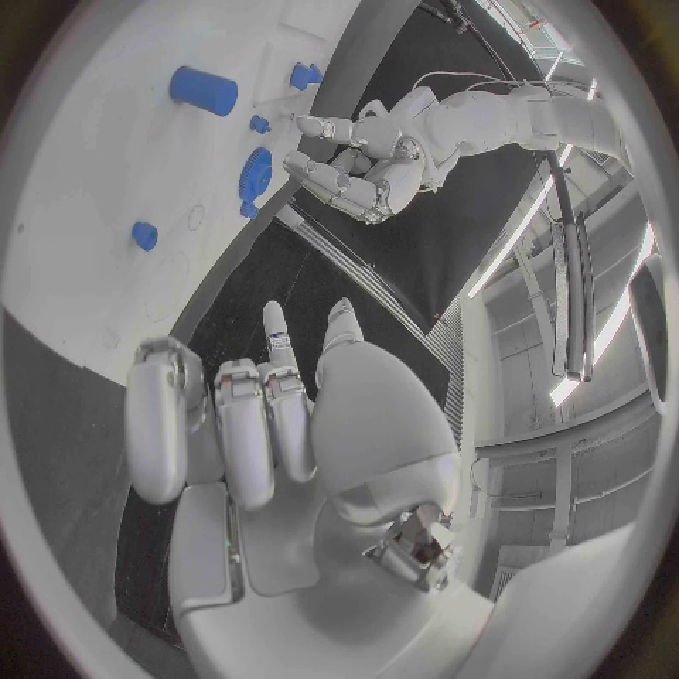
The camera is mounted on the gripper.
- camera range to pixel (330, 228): 98 centimeters.
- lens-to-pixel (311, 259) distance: 93 centimeters.
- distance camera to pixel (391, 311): 110 centimeters.
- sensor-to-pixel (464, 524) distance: 110 centimeters.
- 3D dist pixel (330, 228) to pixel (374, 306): 42 centimeters.
